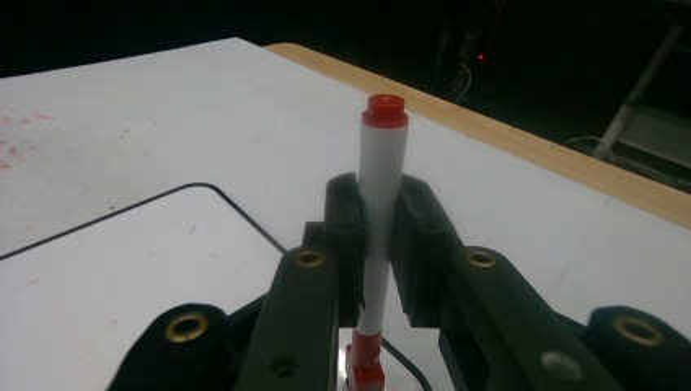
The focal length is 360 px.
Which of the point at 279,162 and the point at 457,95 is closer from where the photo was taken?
the point at 279,162

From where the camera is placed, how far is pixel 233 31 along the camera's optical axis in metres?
1.038

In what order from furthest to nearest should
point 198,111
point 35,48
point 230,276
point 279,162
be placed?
point 35,48 → point 198,111 → point 279,162 → point 230,276

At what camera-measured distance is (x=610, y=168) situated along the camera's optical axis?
1.115 ft

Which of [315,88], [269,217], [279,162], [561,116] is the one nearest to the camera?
[269,217]

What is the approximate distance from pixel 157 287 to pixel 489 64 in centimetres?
184.7

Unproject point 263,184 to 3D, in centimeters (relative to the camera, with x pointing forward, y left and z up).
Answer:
(25.6, 5.9, 0.7)

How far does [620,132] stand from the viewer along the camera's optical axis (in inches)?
51.11

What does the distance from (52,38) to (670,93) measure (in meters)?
1.712

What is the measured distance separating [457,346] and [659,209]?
1.077 feet

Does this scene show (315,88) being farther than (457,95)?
No

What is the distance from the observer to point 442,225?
77mm

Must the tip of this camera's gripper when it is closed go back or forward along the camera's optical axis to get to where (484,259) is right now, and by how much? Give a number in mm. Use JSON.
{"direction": "back", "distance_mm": 41}

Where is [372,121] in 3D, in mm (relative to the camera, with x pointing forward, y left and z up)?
(82, -6, 17)

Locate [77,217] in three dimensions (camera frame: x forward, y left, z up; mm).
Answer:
(218, 166, -14)

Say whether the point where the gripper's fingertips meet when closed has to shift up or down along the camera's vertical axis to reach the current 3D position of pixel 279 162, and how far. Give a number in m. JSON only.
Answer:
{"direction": "up", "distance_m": 0.033}

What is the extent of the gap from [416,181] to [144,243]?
17.1 centimetres

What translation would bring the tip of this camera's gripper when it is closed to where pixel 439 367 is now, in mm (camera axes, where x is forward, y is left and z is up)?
(46, -34, -71)

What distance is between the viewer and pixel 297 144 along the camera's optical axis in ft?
0.998

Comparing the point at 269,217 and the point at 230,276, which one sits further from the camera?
the point at 269,217

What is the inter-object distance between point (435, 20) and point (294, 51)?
1085 mm

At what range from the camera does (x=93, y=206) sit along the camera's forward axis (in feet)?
0.746

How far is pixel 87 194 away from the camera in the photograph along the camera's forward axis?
0.235 metres

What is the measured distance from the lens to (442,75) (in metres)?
1.612

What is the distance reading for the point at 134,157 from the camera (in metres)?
0.272

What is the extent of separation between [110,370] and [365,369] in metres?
0.108

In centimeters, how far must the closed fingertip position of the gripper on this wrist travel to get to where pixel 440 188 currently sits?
16.7
